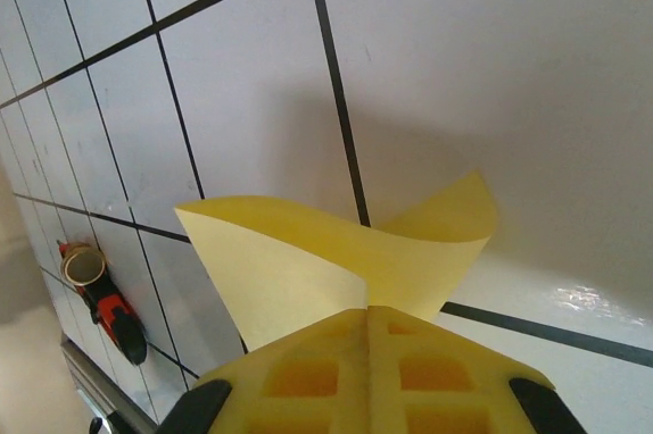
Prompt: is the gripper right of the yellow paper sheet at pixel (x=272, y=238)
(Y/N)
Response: Y.

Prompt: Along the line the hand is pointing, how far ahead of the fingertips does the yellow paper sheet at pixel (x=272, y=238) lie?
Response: 2.5 centimetres.

